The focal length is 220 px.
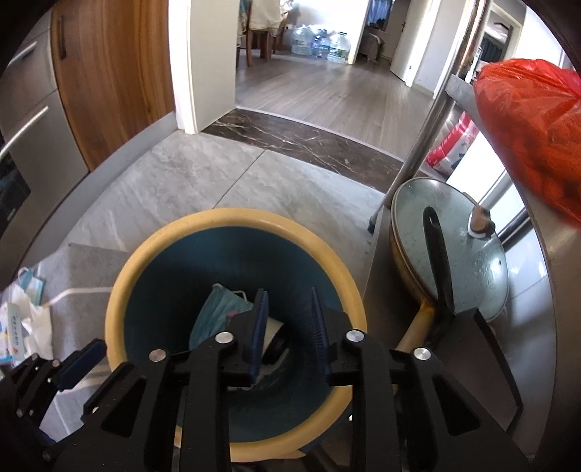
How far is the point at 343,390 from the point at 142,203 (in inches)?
26.69

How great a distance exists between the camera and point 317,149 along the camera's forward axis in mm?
792

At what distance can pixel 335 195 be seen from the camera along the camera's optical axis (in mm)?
661

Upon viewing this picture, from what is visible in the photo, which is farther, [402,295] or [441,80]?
[441,80]

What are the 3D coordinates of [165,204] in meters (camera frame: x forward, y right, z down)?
(0.567, -0.360, -0.101)

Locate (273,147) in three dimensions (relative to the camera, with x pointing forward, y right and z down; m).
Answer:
(0.765, -0.065, -0.337)

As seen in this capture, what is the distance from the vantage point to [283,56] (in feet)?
6.432

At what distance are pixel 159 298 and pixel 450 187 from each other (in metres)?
0.593

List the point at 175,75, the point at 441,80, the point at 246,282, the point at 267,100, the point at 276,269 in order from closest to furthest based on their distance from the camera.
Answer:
1. the point at 276,269
2. the point at 246,282
3. the point at 175,75
4. the point at 267,100
5. the point at 441,80

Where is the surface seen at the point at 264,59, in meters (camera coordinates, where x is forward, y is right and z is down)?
(1.768, -0.275, -1.902)

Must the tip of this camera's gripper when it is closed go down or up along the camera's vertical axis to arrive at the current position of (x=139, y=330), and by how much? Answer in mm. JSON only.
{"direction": "down", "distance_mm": 65}

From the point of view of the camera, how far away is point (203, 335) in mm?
318

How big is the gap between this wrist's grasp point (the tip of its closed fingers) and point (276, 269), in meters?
0.154

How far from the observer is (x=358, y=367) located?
6.4 centimetres

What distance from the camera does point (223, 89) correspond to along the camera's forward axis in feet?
2.570

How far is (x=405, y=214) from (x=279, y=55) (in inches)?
108.36

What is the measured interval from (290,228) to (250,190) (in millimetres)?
426

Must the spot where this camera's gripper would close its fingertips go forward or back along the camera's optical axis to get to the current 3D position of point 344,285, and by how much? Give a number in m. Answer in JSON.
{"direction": "forward", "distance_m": 0.084}

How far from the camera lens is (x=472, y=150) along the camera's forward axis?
0.605 m

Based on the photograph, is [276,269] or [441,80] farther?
[441,80]

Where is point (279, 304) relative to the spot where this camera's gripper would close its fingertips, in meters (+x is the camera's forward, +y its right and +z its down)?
(0.205, -0.019, 0.061)

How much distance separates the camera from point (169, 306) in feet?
0.856

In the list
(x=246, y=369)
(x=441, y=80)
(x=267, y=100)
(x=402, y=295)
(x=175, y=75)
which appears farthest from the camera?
(x=441, y=80)

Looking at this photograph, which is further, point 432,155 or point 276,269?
point 432,155

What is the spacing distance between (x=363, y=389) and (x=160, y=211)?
0.646 metres

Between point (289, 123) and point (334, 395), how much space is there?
38.34 inches

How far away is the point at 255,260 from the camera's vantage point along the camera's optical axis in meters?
0.284
